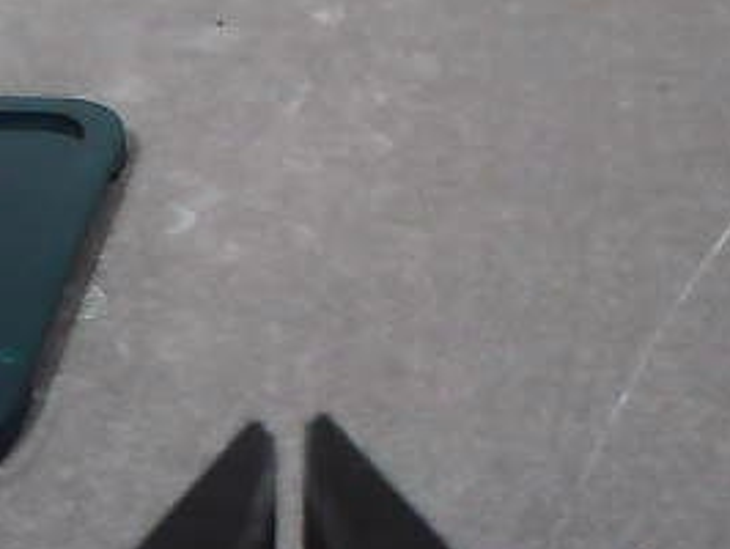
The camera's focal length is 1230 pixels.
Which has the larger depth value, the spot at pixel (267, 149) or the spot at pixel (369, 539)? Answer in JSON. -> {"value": "spot at pixel (267, 149)"}
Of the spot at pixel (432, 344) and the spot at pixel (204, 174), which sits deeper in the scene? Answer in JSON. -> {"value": "spot at pixel (204, 174)"}
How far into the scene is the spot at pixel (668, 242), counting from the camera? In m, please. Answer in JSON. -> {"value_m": 0.348}
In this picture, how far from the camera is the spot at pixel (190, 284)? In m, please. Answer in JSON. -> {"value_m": 0.330}
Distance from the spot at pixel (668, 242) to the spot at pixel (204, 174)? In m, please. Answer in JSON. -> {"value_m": 0.135}
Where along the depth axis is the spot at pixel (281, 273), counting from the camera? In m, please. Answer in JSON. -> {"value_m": 0.334}
